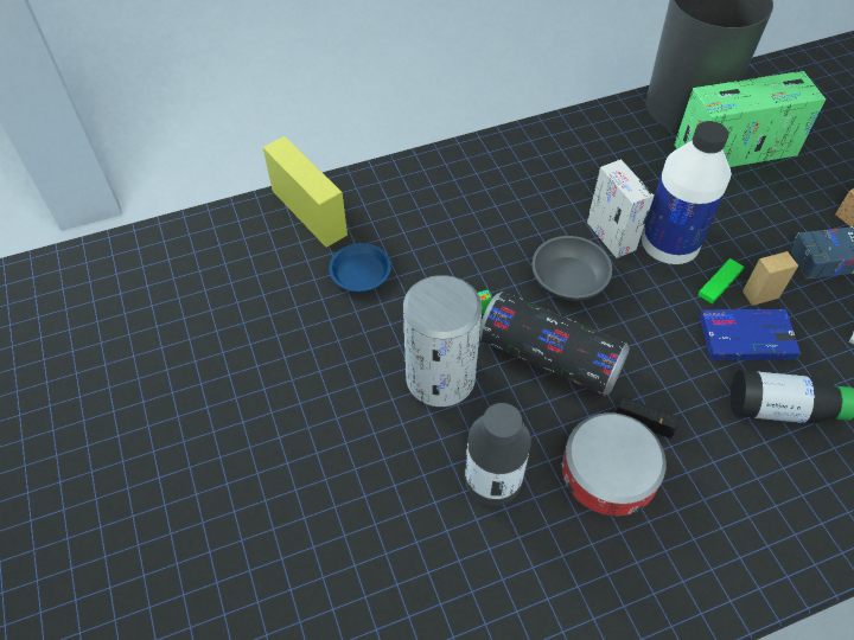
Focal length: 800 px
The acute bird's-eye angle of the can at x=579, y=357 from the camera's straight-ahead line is 61 deg.
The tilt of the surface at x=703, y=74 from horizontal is 88 deg.
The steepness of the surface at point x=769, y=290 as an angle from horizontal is 90 deg.
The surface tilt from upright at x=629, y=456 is 90 deg.
